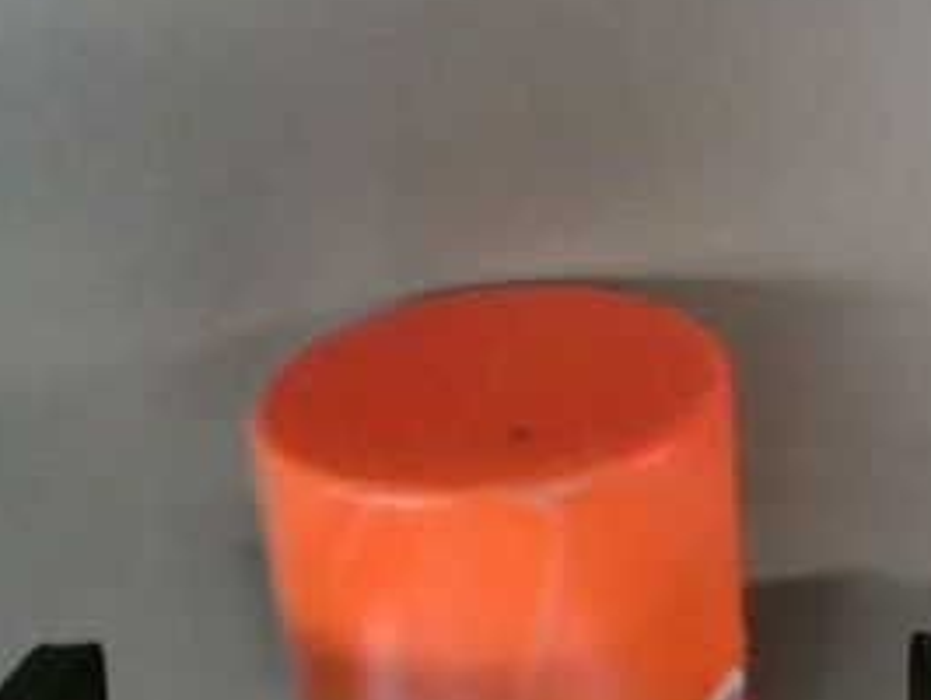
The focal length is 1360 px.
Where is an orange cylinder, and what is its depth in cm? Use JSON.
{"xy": [495, 470], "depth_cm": 12.0}
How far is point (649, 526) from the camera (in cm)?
12.1
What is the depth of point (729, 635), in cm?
13.2
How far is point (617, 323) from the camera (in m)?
0.14
